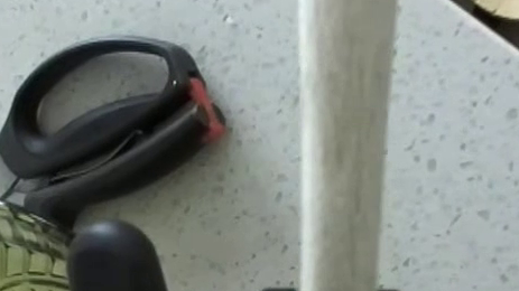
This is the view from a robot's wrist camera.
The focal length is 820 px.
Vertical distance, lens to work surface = 0.321 m
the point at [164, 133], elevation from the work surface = 0.023 m
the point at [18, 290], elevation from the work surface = 0.109 m
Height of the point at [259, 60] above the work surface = 0.000 m
